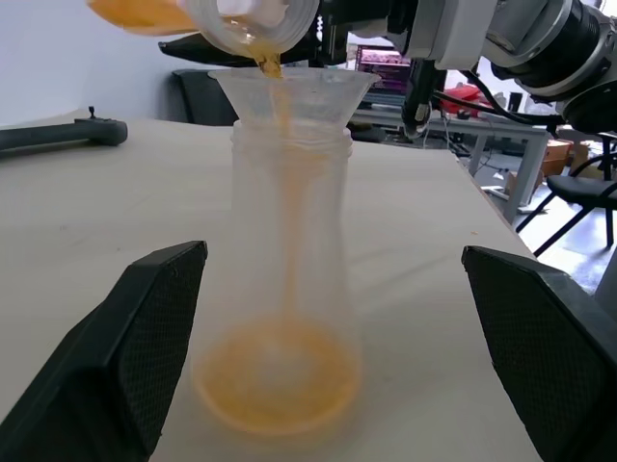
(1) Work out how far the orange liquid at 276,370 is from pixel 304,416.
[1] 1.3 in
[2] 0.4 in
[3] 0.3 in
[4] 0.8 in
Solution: 1
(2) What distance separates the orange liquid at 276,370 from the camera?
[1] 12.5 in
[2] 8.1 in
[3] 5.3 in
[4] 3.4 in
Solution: 2
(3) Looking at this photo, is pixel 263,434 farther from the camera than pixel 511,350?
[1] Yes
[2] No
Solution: 1
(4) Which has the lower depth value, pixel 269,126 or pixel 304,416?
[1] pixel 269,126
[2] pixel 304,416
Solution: 1
